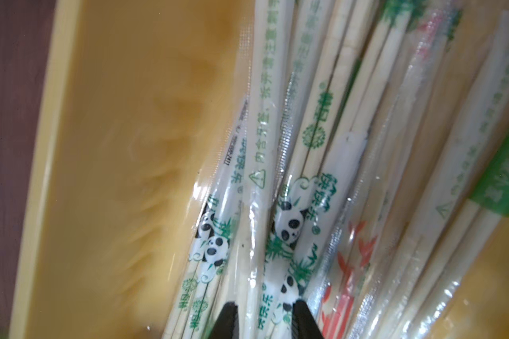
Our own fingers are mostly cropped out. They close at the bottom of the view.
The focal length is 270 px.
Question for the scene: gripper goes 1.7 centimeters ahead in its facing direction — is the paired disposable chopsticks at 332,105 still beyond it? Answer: Yep.
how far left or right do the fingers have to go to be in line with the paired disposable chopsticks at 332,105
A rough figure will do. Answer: Right: 2 centimeters.
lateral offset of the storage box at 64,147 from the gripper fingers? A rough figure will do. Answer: Left: 5 centimeters.
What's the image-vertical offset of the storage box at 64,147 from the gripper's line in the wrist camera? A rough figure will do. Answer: Up: 6 centimeters.
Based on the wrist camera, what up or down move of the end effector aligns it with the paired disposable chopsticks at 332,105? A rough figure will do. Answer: Up: 6 centimeters.
